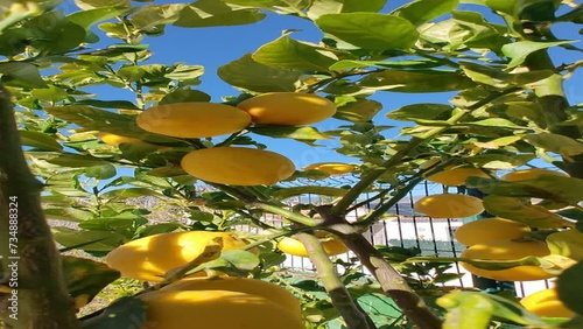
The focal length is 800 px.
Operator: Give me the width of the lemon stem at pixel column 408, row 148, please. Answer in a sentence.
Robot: That'd be about 0.3 inches.
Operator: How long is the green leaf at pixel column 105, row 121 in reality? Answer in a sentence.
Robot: That's around 4.2 inches.
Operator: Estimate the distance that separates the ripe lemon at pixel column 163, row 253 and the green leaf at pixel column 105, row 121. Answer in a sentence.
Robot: I get 5.4 inches.
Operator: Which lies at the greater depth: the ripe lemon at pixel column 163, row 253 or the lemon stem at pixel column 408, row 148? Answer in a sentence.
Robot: The lemon stem is deeper.
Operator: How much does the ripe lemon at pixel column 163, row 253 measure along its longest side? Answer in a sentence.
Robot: It's 3.7 inches long.
